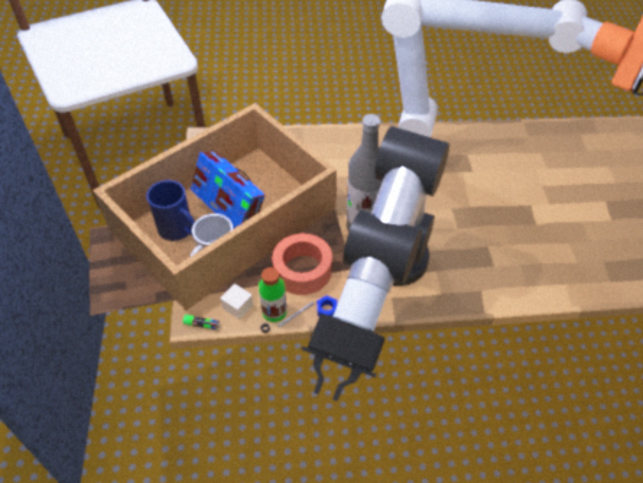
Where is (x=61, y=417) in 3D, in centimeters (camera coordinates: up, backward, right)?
(-42.2, -175.1, -61.9)

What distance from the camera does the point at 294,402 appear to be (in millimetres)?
1985

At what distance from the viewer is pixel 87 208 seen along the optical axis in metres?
2.427

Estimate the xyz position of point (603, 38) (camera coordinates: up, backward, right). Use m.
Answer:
(0.395, -1.271, 0.545)

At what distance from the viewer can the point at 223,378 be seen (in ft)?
6.683

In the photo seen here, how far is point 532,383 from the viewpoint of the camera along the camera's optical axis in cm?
200.2

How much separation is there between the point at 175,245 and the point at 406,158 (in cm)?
53.7

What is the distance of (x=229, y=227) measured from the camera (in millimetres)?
1375

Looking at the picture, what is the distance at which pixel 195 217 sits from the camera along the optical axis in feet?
4.805

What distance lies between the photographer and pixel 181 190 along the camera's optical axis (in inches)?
54.73

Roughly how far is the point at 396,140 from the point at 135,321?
50.62 inches

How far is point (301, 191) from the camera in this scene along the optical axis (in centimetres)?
135.1

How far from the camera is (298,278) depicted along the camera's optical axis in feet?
4.313

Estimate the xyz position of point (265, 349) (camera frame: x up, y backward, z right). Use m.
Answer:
(-0.321, -2.091, -0.164)

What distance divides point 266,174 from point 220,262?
0.303 metres
